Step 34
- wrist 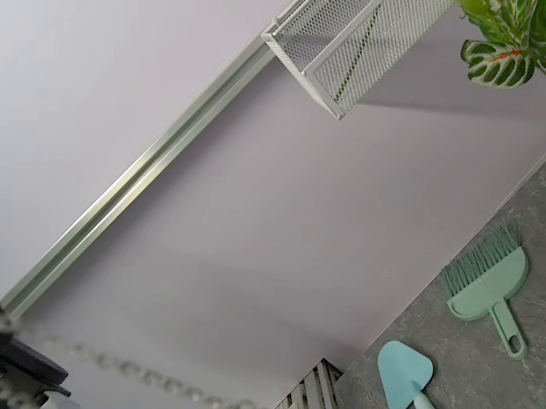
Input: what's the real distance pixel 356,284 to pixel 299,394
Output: 18.5 centimeters
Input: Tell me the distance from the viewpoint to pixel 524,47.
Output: 29.9 centimeters
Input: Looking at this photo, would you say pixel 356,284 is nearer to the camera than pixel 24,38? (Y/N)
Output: N
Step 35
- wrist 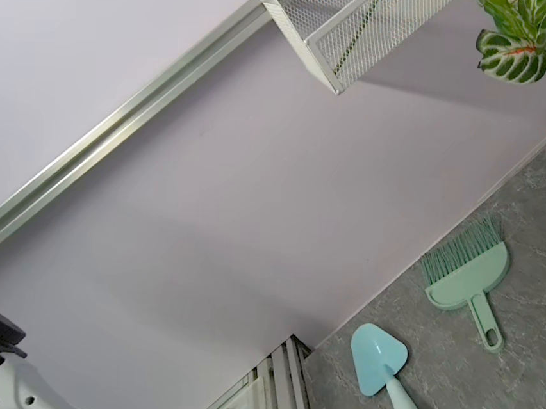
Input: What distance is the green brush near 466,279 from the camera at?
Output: 50.1 centimeters
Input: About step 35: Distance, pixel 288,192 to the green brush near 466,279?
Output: 26.3 centimeters
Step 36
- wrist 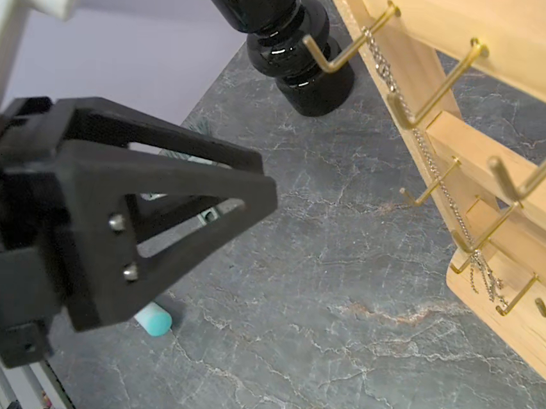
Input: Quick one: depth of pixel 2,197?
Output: 16.2 centimeters
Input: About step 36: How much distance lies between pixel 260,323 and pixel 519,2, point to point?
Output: 39.2 centimeters
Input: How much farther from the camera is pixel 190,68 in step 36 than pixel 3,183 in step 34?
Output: 15.7 centimeters
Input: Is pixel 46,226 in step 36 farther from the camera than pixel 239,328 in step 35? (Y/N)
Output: N
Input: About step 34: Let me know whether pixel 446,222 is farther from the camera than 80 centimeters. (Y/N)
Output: N
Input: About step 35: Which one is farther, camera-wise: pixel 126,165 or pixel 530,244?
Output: pixel 126,165
